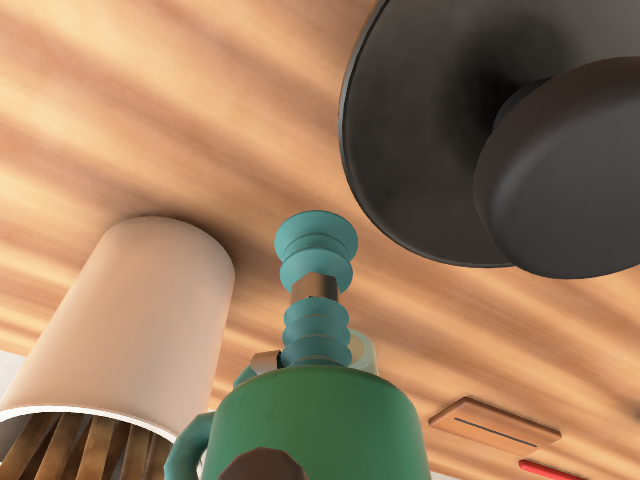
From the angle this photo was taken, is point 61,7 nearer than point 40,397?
No

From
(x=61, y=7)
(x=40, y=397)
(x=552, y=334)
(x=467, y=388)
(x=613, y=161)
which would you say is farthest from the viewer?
(x=467, y=388)

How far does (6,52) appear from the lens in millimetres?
187

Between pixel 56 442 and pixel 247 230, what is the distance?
13.7 centimetres

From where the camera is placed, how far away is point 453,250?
142mm

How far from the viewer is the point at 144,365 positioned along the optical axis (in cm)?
17.4

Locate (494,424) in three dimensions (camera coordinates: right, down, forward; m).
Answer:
(0.163, 0.172, 0.391)

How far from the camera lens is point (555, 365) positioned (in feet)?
1.13

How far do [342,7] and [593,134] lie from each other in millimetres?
136

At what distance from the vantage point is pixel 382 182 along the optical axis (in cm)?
12.5

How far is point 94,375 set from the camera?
163 millimetres

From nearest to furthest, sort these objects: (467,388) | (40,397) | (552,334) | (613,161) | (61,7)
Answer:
1. (613,161)
2. (40,397)
3. (61,7)
4. (552,334)
5. (467,388)

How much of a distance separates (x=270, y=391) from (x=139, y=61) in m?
0.18

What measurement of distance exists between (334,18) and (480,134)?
0.10 m

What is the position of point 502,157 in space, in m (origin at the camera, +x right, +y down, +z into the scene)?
(0.036, -0.016, 0.083)

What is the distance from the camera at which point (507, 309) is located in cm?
30.0

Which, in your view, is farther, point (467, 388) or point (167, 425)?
point (467, 388)

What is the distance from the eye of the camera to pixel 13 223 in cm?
24.8

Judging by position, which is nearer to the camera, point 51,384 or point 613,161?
point 613,161

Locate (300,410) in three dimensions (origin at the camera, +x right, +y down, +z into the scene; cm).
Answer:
(-0.3, 2.6, 6.4)

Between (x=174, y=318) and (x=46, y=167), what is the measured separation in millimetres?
112

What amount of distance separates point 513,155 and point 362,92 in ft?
0.14

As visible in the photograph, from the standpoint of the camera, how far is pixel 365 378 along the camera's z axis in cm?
7.0
